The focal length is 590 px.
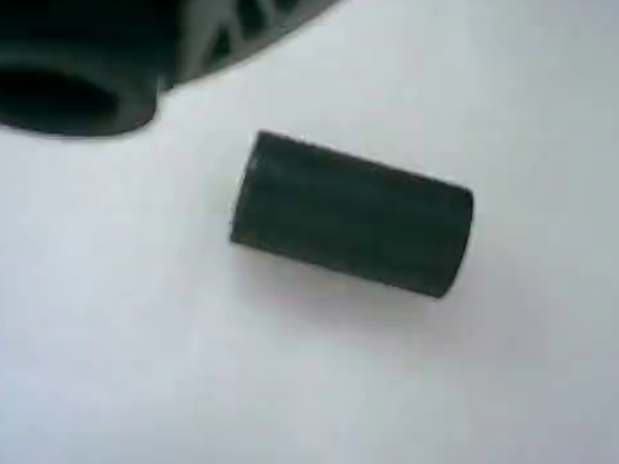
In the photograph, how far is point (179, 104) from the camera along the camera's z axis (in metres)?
0.211

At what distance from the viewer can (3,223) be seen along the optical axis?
219 millimetres

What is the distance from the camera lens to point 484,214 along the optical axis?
214mm

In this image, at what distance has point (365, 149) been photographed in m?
0.211

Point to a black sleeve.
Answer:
(43, 71)
